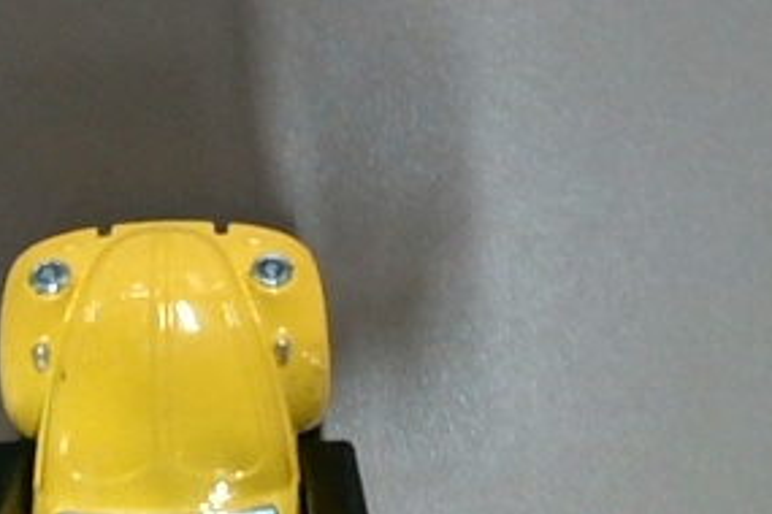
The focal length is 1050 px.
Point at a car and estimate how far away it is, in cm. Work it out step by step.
Position in the image: (163, 347)
Endpoints: (33, 488), (299, 488)
Apparent size = 299 - 33 = 266 px
Physical size ≈ 3.4 cm
Depth = focal length · physical size / apparent size = 1050 · 3.4 / 266 = 13.4 cm
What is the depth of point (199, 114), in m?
0.161
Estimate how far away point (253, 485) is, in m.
0.132
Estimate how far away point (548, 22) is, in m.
0.162
